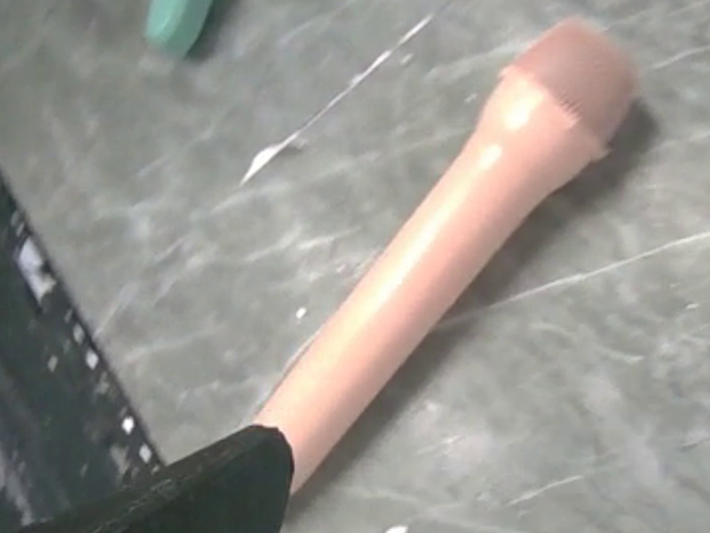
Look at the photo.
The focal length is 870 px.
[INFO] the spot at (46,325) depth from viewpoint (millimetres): 448
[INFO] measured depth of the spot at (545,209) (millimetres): 346
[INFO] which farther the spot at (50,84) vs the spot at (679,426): spot at (50,84)
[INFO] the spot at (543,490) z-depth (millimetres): 322
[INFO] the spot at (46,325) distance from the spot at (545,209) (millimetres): 246
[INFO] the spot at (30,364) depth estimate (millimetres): 447
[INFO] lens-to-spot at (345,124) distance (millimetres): 398
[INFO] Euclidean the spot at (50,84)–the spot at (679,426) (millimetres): 351
